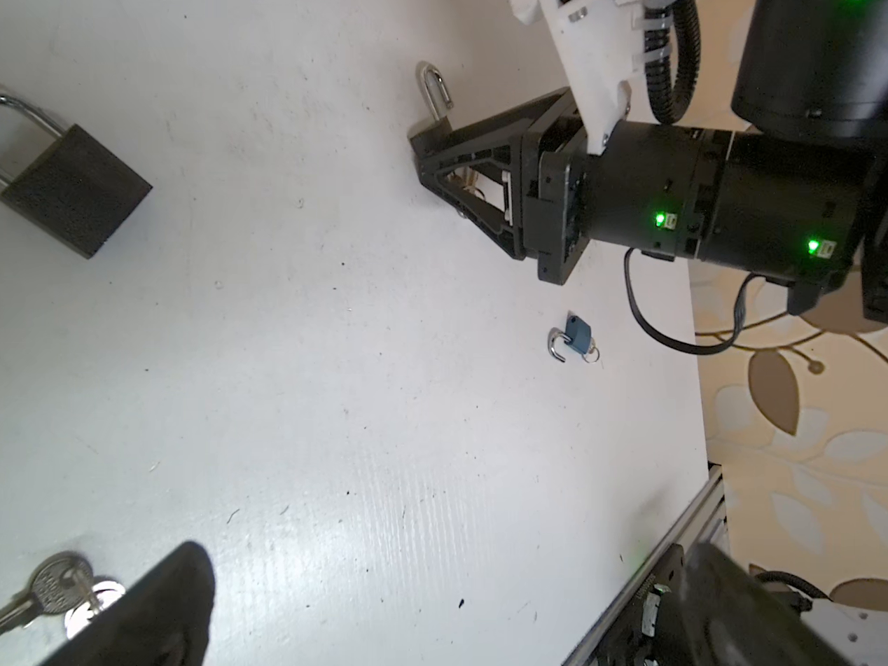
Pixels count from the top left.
(1) Suppose a check flags an error unless the padlock seen at (75, 190) sits left of the gripper from the camera's view. Would the check pass?
Solution: yes
(2) In top-left-origin pixel coordinates, is the y of the padlock seen at (75, 190) minus the y of the key seen at (52, 596) negative or positive?
Solution: negative
